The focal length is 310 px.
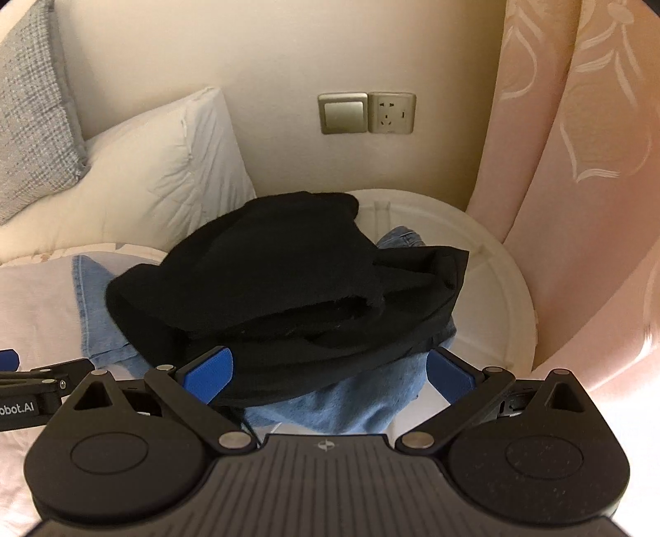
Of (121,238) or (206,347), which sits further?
(121,238)

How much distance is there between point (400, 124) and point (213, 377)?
0.54 meters

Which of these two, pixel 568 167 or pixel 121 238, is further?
pixel 121 238

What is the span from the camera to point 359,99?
0.46 metres

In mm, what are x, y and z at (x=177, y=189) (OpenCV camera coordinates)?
(-237, -145, 423)

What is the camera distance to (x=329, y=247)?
0.944 ft

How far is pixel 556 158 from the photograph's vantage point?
0.27m

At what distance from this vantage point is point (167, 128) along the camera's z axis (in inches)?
14.61

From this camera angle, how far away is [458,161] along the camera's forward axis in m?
0.56

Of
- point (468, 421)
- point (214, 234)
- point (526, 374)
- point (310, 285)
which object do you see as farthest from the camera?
point (214, 234)

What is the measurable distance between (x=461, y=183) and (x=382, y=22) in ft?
1.25

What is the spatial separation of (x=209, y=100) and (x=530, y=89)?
0.46 metres

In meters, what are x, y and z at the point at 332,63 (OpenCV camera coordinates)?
(0.004, -0.356, 0.408)

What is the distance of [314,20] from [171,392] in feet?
1.67

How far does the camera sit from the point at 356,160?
57.6 centimetres

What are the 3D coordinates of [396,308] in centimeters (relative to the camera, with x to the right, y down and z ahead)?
(5.8, 2.2, 26.2)

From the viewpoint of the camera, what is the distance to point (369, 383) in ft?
0.88

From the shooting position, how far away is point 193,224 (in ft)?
1.55

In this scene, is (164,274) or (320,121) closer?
(164,274)

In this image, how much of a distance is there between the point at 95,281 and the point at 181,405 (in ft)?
1.36

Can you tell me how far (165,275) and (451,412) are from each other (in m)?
0.30

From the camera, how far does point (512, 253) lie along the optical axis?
1.516 ft

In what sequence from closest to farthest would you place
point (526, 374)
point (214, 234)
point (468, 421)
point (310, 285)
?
point (468, 421) < point (310, 285) < point (526, 374) < point (214, 234)
